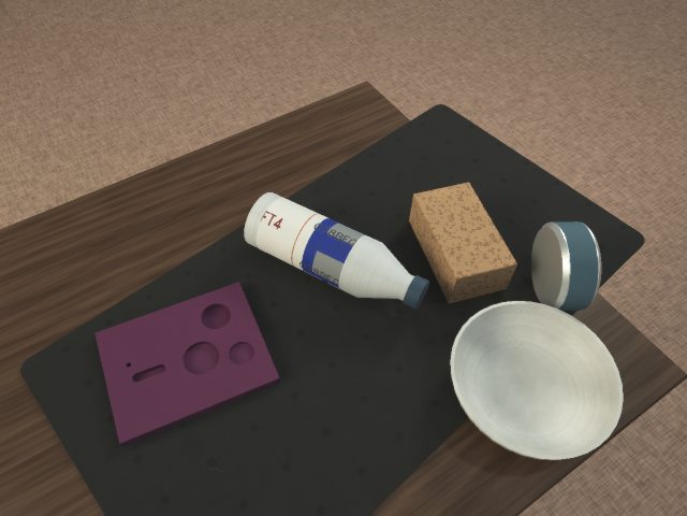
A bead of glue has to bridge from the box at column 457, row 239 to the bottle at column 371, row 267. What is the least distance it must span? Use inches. 0.8 inches
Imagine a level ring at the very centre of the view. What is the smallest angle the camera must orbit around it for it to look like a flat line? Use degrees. 54°
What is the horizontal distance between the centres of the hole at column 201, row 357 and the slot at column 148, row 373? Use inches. 1.9 inches
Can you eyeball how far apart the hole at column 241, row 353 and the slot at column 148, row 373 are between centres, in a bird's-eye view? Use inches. 3.3 inches
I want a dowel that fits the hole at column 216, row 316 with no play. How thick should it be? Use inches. 1.1 inches
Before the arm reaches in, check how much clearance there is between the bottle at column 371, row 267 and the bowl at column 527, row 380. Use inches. 1.8 inches
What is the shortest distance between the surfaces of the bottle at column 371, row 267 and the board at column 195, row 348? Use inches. 1.6 inches
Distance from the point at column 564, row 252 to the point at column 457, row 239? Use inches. 3.9 inches
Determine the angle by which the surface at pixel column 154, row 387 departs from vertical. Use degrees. 90°
